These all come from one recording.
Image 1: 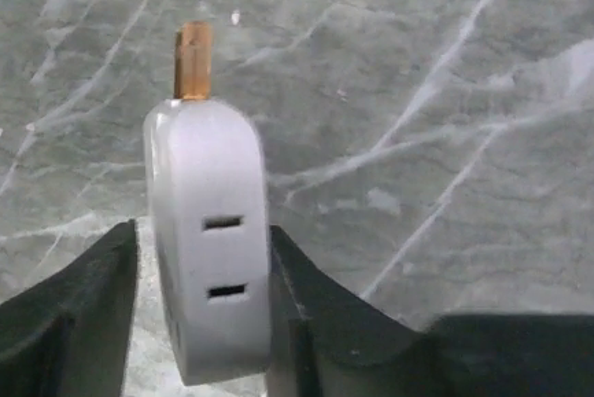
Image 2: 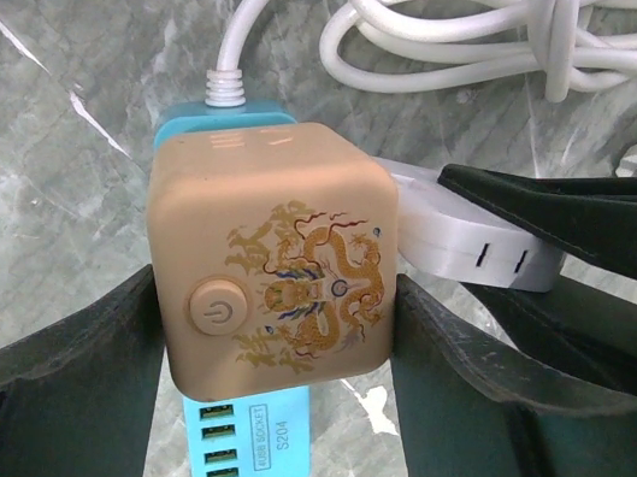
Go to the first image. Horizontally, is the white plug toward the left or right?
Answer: Left.
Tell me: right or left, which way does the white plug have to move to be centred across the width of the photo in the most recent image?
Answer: Left.
